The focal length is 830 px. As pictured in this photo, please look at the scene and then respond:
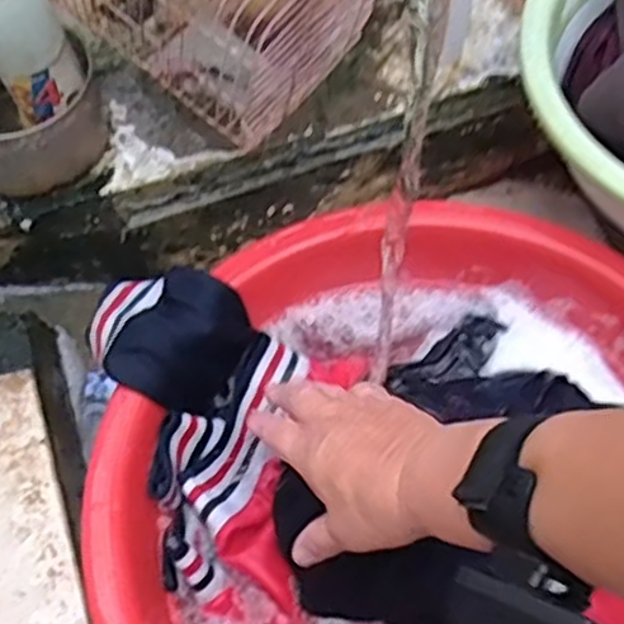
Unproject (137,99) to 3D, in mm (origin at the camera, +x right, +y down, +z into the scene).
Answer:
(-160, -195, 756)

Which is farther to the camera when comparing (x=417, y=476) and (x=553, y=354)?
(x=553, y=354)

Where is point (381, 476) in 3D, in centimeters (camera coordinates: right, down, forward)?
(3.6, 8.6, 43.8)

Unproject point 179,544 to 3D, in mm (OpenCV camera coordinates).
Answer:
(-94, 164, 584)

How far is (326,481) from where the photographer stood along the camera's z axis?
46.0 cm

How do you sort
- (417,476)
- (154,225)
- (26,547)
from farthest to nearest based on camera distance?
(154,225) → (26,547) → (417,476)

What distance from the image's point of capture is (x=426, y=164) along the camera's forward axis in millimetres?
799

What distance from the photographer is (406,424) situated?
46.1 cm

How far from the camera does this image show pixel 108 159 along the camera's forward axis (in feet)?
2.391

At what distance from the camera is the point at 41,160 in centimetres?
65.6

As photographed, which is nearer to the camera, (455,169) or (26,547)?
(26,547)

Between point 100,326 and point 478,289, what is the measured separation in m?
0.303

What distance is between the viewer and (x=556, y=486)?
0.342 m

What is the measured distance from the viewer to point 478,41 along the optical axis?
0.783 meters

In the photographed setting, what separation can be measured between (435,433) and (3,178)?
428 millimetres

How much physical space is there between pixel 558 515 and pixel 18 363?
0.450 m

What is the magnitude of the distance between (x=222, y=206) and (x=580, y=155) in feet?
1.024

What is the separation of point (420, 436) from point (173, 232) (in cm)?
37.6

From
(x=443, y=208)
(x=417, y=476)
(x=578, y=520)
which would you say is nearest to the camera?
(x=578, y=520)

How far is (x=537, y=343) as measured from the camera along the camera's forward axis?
2.179 ft

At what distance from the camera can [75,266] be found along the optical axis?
2.548 feet

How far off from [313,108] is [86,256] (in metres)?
0.250

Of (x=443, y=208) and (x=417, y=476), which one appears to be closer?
(x=417, y=476)
